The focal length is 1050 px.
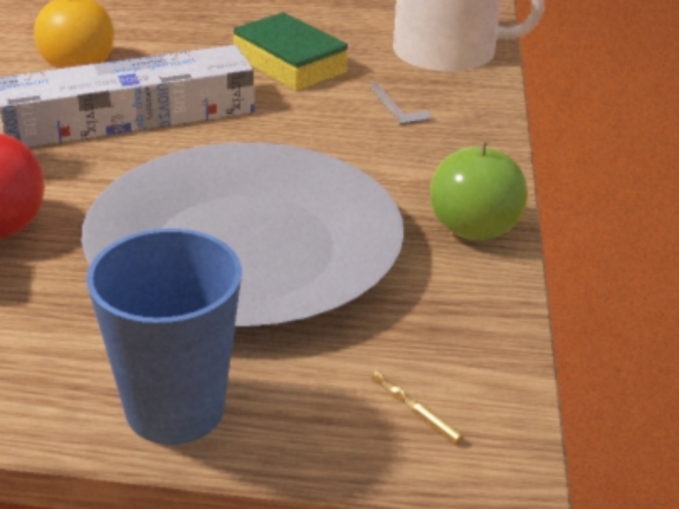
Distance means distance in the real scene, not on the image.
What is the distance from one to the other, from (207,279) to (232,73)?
0.31 meters

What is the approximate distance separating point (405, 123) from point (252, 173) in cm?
15.0

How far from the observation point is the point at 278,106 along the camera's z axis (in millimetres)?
852

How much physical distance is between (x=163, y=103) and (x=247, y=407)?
1.051 feet

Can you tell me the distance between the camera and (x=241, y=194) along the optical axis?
2.415 ft

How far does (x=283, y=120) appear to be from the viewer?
0.83 m

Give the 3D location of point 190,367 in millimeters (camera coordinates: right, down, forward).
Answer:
(-72, 55, 511)

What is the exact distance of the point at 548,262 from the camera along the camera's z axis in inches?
80.82

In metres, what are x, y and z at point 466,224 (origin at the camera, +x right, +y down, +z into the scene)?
(0.081, -0.019, 0.680)

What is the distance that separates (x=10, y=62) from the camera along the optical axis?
905 mm

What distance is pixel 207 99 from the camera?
0.82 meters

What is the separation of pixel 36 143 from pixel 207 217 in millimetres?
171

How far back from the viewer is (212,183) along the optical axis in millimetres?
738

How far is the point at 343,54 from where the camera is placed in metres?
0.89

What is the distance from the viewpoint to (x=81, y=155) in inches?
30.75

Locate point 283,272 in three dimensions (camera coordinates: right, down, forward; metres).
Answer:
(-0.036, 0.012, 0.665)
